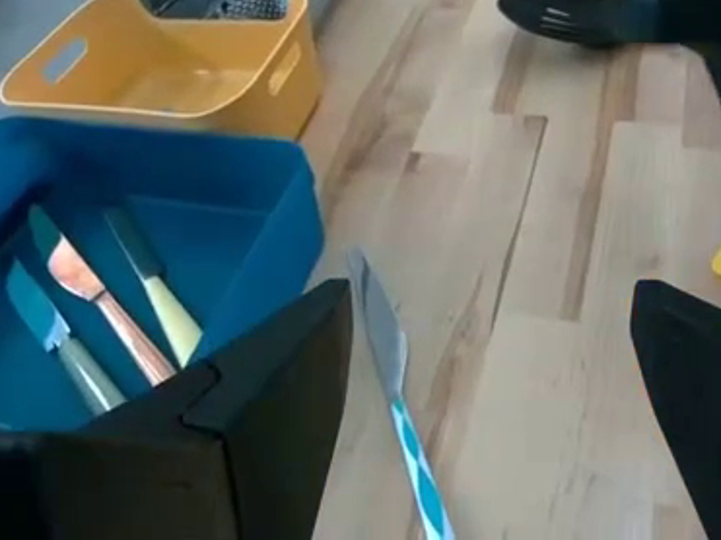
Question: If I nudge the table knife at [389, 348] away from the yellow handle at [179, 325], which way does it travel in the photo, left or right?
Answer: Right.

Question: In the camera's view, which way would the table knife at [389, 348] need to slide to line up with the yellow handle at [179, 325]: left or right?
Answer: Left.

